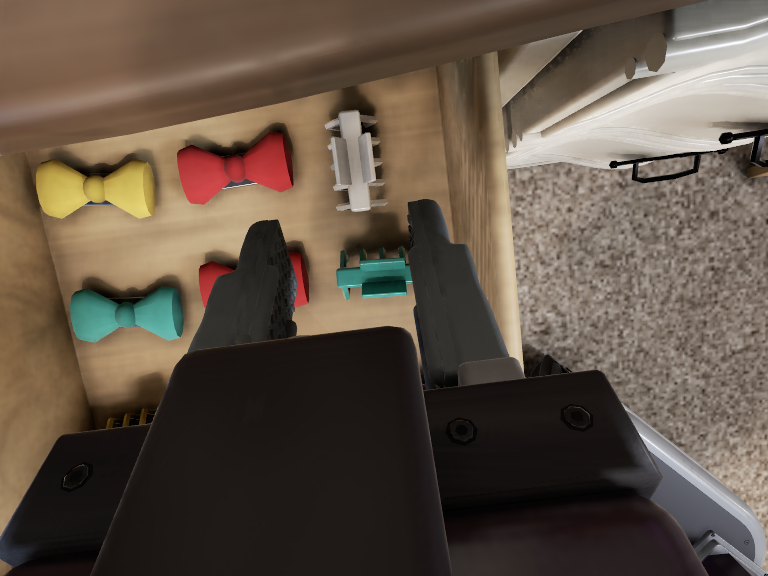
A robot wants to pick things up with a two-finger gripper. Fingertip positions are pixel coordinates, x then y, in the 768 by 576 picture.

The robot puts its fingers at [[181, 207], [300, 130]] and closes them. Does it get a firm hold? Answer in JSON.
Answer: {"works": true}

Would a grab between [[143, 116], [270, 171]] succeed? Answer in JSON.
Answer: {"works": false, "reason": "finger_hits_object"}

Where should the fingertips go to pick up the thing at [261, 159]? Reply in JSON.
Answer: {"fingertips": [[233, 134], [248, 205]]}

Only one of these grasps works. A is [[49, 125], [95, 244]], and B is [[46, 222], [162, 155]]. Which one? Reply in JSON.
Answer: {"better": "A", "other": "blocked"}

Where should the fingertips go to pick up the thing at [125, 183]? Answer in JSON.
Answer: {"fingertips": [[101, 156], [108, 223]]}

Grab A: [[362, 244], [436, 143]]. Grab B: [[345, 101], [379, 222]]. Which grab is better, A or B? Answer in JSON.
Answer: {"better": "B", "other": "slips"}

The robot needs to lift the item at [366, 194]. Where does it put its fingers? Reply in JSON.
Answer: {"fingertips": [[320, 169], [401, 159]]}

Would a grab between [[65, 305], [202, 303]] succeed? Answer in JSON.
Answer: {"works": false, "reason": "blocked"}

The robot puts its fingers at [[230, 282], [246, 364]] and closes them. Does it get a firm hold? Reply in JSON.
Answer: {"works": false, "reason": "misses"}

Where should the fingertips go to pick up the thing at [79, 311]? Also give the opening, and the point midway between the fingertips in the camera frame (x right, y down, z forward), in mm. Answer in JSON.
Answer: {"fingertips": [[130, 278], [137, 342]], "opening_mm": 43, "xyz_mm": [-163, 15, 286]}

